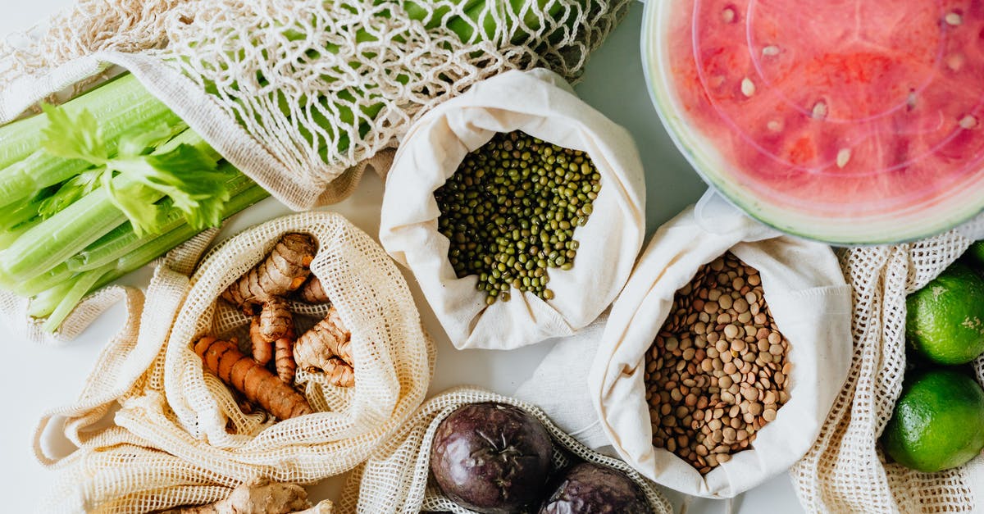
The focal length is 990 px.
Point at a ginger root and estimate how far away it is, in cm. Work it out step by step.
Position in the image: (261, 501)
Edge pixels: (164, 511), (330, 501)
Apparent span = √((330 − 164)² + (511 − 501)²) = 166 px
True span ≈ 8.9 cm
Distance = focal length × true span / apparent span = 990 × 8.9 / 166 = 53.1 cm
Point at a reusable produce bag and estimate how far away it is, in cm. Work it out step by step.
Position in the image: (206, 416)
Edge pixels: (46, 498), (412, 300)
Apparent span = √((412 − 46)² + (498 − 300)²) = 416 px
True span ≈ 22.8 cm
Distance = focal length × true span / apparent span = 990 × 22.8 / 416 = 54.3 cm
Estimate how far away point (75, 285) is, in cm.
54.2
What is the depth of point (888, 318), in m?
0.513
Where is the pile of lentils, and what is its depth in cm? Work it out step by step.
Position in the image: (717, 366)
Edge pixels: (697, 468), (736, 257)
Apparent span = √((736 − 697)² + (468 − 257)²) = 215 px
True span ≈ 11.6 cm
Distance = focal length × true span / apparent span = 990 × 11.6 / 215 = 53.4 cm
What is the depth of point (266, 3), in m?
0.489
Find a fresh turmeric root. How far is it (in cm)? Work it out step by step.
Position in the image: (251, 378)
Edge pixels: (198, 342), (305, 414)
Apparent span = √((305 − 198)² + (414 − 342)²) = 129 px
True span ≈ 7.2 cm
Distance = focal length × true span / apparent span = 990 × 7.2 / 129 = 55.3 cm
